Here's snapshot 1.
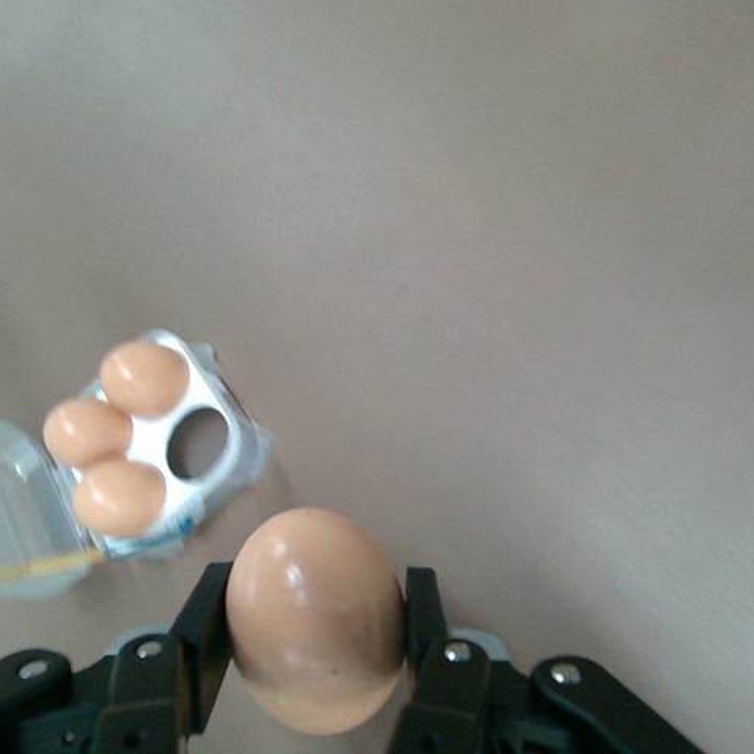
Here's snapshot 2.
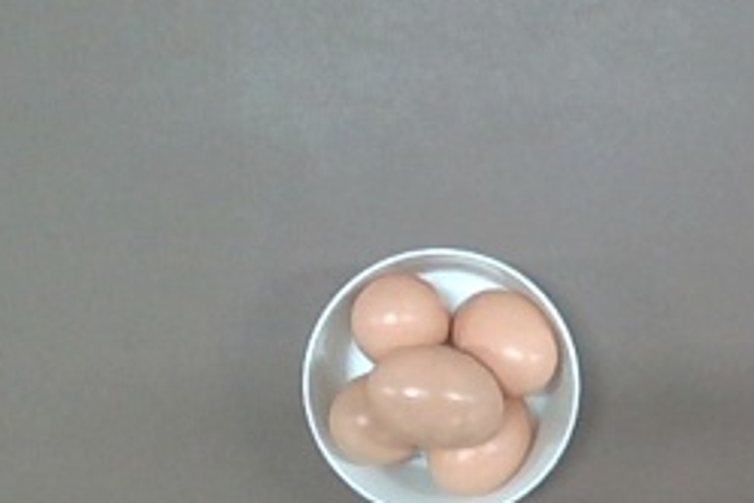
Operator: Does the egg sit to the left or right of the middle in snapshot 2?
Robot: right
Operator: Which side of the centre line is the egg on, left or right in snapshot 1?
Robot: left
